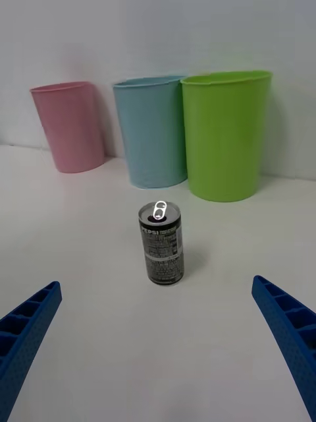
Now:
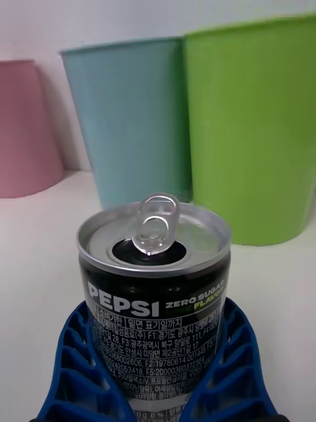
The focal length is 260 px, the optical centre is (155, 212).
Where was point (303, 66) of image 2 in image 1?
[237, 103]
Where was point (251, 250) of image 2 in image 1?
[218, 204]
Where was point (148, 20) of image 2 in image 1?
[166, 60]
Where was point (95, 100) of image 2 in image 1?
[132, 114]
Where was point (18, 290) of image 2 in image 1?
[85, 218]
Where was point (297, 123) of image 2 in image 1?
[238, 131]
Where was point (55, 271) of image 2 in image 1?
[105, 211]
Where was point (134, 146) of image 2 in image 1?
[153, 141]
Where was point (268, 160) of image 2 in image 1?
[224, 150]
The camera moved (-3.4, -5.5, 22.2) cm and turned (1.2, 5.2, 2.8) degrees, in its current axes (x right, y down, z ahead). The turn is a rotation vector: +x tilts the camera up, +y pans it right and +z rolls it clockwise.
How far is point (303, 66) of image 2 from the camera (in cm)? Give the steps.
Same point in image 1: (237, 103)
Lens distortion: small
Corrected for the turn = (237, 103) rotated by (-1.2, -5.2, -2.8) degrees = (206, 109)
Shift in x = 206 - 303 = -97 px
Pixels from centre = 206 - 155 = 51 px
Depth = (focal length * move right - pixels from centre * move ahead) / shift = (260 * (-3.4) - 51 * 22.2) / (-97) = (-884 - 1132.2) / (-97) = -2016.2 / (-97) = 20.8 cm
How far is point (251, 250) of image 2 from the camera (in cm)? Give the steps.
Same point in image 1: (218, 204)
Lens distortion: small
Corrected for the turn = (218, 204) rotated by (-1.2, -5.2, -2.8) degrees = (193, 207)
Shift in x = 193 - 251 = -58 px
Pixels from centre = 193 - 155 = 38 px
Depth = (focal length * move right - pixels from centre * move ahead) / shift = (260 * (-3.4) - 38 * 22.2) / (-58) = (-884 - 843.6) / (-58) = -1727.6 / (-58) = 29.8 cm
